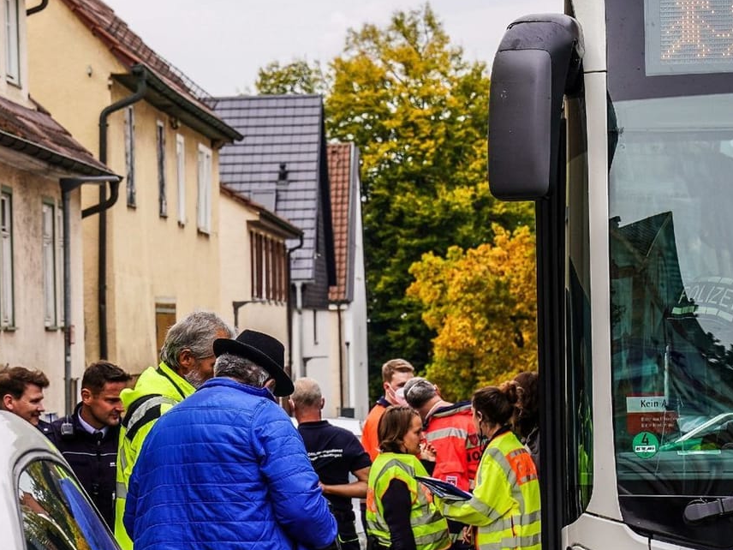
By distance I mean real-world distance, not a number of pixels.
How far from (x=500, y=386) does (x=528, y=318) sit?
39962 millimetres

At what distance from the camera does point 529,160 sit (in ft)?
18.0

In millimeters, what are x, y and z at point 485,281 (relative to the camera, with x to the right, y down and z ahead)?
(2935, 161, 48317)

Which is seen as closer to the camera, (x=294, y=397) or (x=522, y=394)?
(x=522, y=394)

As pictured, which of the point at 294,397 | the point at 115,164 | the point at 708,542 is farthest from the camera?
the point at 115,164

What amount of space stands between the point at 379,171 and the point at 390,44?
4.23m

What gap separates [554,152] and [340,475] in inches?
206

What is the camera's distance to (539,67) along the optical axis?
5.59 metres

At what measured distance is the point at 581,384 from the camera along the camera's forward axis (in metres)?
5.90

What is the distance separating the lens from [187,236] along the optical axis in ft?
117

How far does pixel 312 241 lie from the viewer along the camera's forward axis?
54.0m

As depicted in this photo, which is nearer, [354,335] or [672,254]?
[672,254]

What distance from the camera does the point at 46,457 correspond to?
14.0ft

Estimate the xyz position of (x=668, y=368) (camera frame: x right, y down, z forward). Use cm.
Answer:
(88, 27, 571)

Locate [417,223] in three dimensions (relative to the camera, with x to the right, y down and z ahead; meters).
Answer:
(1.70, -1.73, 65.27)

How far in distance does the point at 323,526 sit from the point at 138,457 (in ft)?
2.41

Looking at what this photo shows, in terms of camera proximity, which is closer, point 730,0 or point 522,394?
point 730,0

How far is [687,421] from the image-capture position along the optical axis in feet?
18.5

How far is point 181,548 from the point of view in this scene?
6.20 meters

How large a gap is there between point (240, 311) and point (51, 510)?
41380 mm

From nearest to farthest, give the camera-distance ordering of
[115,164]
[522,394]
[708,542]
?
[708,542] < [522,394] < [115,164]

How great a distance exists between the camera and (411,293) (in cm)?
5423

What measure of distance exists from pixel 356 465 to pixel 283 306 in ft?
133
